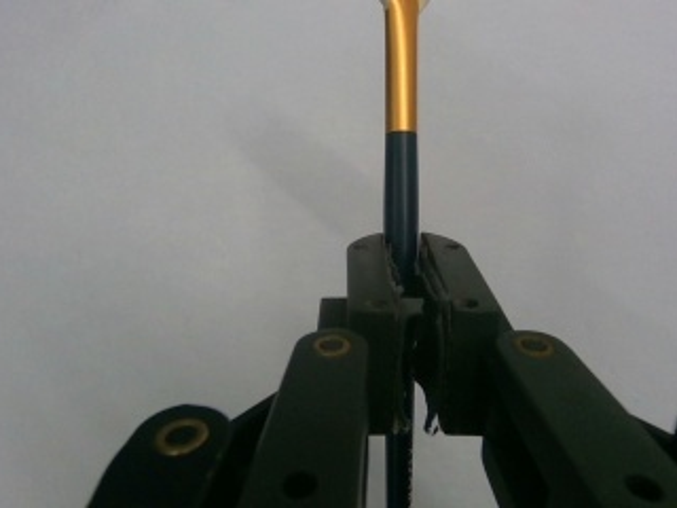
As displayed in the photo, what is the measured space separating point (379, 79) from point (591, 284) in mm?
135

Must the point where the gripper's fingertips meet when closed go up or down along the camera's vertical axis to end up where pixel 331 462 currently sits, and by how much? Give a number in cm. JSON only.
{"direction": "down", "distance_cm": 1.6}

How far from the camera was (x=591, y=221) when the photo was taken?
0.610ft

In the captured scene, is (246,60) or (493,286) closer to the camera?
(493,286)

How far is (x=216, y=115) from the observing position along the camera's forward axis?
230mm

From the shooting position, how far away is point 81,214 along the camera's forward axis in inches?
8.62

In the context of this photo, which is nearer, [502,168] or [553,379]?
[553,379]

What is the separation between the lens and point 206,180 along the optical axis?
217 mm

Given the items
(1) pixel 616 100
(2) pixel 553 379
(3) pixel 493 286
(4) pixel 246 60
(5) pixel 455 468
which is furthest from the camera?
(4) pixel 246 60

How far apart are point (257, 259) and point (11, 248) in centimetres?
11.7

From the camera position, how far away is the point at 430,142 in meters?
0.209

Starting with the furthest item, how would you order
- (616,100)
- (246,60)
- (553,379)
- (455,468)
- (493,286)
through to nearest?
(246,60)
(616,100)
(493,286)
(455,468)
(553,379)

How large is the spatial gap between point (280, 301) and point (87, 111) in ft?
0.487

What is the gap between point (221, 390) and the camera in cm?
18.2

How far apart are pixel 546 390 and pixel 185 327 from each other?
0.529ft

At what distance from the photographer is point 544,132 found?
8.00 inches

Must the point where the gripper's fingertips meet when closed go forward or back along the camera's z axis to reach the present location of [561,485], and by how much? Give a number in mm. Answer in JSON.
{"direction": "back", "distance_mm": 62}

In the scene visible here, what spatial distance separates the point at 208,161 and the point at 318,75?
2.75 inches

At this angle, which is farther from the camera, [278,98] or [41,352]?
[278,98]

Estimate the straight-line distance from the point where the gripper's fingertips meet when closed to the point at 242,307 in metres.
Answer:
0.098

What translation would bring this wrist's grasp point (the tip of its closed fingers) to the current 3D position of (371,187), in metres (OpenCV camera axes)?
(0.001, -0.036, 0.093)

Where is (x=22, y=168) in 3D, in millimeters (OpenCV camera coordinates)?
(-156, -42, 233)

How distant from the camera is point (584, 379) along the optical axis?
0.208 ft

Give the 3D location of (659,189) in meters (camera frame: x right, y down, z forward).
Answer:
(0.135, -0.027, 0.187)

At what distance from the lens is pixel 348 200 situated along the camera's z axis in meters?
0.204

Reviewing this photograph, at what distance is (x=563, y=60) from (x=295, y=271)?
163mm

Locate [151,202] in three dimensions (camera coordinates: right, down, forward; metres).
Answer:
(-0.086, -0.024, 0.216)
